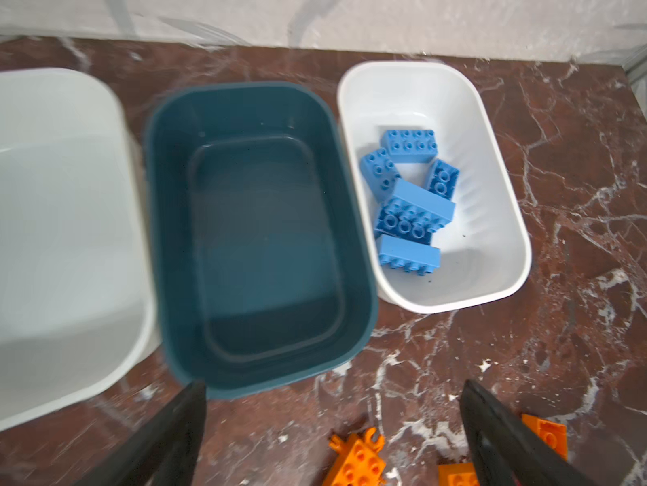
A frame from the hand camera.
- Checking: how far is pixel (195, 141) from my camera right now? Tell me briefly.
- 11.2 in from the camera.
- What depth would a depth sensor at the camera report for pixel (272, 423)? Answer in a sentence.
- I'd say 9.8 in.
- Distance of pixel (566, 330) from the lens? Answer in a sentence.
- It's 12.3 in away.
